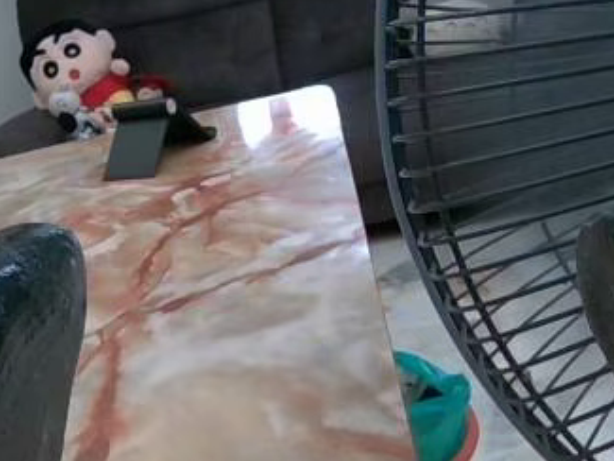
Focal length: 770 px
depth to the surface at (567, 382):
22.7 centimeters
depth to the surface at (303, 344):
37.9 centimeters
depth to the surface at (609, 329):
9.7 centimeters
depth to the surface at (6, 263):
7.7 centimeters
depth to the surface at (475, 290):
23.4 centimeters
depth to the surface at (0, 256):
7.9 centimeters
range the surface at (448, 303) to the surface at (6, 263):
17.9 centimeters
